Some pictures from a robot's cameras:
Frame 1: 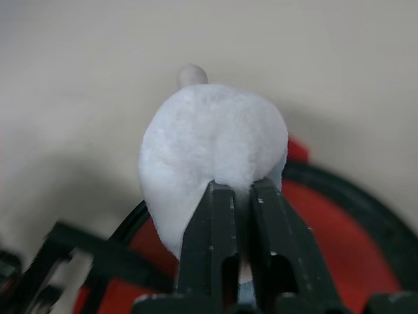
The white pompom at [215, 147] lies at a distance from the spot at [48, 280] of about 0.120 m.
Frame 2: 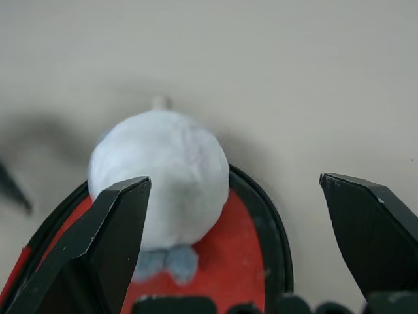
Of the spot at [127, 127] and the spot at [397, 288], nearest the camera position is the spot at [397, 288].
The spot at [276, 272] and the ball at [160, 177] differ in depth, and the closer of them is the ball at [160, 177].
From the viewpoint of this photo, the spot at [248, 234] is 0.168 m away.
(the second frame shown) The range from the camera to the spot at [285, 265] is 0.154 m.
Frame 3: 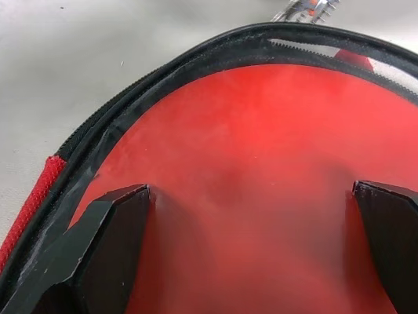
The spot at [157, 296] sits 0.088 m from the camera.
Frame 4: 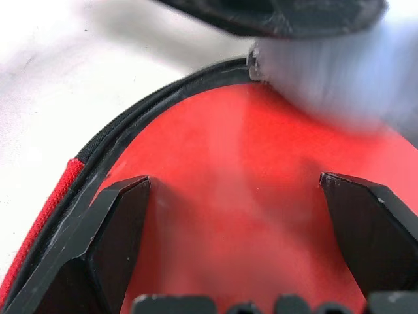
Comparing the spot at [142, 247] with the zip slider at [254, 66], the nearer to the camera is the spot at [142, 247].
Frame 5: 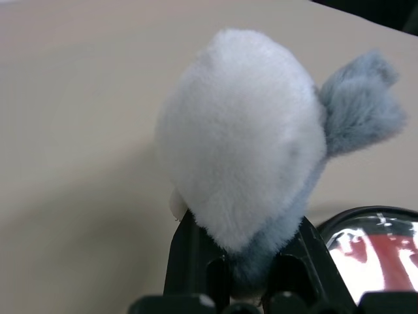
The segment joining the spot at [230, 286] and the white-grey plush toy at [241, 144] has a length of 0.037 m.
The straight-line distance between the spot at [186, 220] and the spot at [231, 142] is 0.026 m.
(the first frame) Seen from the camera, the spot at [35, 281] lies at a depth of 0.129 m.
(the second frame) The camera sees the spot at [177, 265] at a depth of 0.132 m.
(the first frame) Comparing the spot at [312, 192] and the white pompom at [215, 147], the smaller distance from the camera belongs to the white pompom at [215, 147].
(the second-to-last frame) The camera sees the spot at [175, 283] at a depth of 0.092 m.
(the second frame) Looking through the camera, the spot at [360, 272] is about 0.076 m away.
